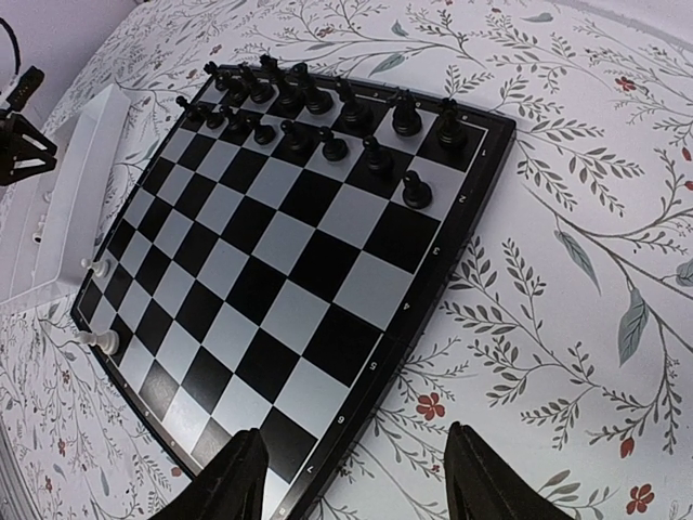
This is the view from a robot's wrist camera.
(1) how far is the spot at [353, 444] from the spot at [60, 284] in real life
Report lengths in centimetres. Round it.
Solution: 31 centimeters
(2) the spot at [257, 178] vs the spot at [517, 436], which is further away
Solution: The spot at [257, 178]
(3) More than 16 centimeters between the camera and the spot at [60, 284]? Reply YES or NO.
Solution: YES
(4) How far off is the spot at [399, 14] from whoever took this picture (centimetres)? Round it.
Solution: 28 centimeters
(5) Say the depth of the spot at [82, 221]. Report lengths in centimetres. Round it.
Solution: 31 centimeters
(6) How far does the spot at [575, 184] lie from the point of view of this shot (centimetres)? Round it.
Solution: 18 centimeters
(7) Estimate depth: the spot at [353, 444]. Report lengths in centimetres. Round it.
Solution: 17 centimeters
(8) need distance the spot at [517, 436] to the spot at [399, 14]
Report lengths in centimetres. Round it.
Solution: 33 centimeters
